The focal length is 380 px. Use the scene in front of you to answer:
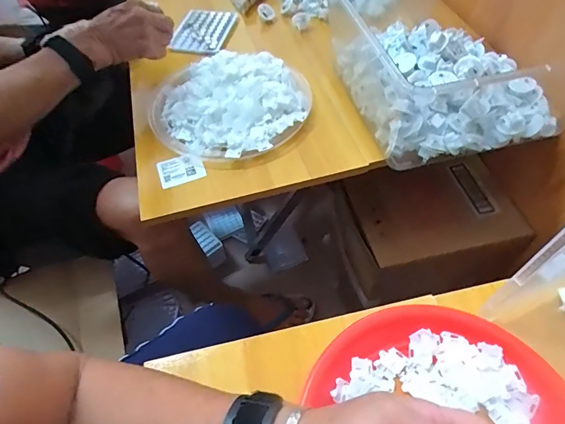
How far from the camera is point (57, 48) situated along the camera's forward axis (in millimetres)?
445

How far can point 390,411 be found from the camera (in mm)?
239

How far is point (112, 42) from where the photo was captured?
1.612 ft

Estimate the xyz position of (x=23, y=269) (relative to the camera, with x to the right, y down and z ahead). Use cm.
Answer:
(-42.5, 9.4, 63.0)

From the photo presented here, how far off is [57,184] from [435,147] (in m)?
0.516

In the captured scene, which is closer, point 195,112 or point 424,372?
point 424,372

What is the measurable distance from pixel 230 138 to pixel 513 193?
47.2cm

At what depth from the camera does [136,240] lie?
0.558 meters

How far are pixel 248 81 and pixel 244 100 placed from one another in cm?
3.6

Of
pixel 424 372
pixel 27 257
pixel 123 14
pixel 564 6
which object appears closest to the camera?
pixel 424 372

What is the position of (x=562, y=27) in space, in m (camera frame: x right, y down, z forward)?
(0.402, -0.265, 0.553)

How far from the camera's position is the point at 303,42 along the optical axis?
2.363ft

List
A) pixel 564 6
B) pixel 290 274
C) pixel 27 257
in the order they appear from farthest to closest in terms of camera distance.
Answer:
1. pixel 290 274
2. pixel 27 257
3. pixel 564 6

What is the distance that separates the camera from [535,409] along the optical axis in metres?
0.326

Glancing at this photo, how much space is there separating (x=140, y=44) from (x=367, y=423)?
51.0 cm

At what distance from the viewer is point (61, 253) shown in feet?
2.008

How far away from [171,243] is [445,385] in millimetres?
388

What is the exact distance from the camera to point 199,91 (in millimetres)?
547

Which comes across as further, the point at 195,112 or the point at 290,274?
the point at 290,274

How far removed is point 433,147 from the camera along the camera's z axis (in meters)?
0.485

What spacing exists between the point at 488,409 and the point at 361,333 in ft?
0.397

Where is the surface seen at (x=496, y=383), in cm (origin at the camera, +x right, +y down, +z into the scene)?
(18.8, 15.1, 33.7)

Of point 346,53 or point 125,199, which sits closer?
point 125,199
